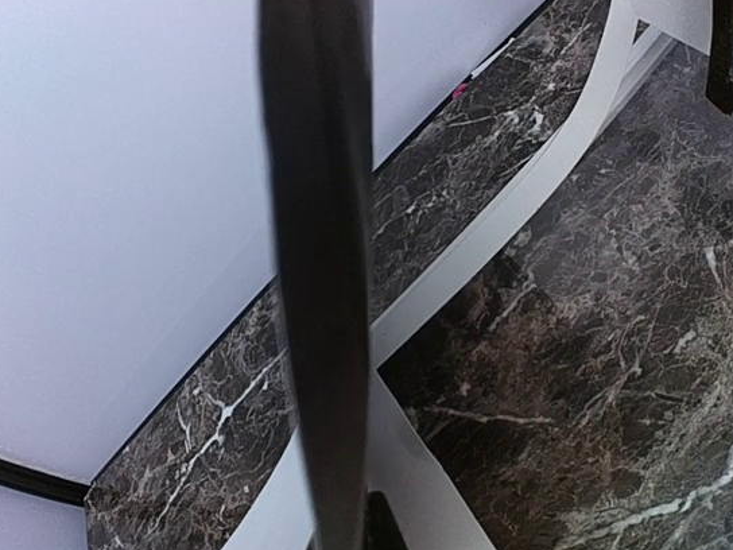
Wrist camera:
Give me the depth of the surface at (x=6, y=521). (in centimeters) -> 44.4
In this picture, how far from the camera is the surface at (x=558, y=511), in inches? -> 8.3
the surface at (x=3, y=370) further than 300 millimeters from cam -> Yes
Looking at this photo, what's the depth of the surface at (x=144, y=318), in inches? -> 18.1
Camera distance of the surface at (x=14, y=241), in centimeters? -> 35.0
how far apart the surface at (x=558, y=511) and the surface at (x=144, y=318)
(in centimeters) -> 43.1
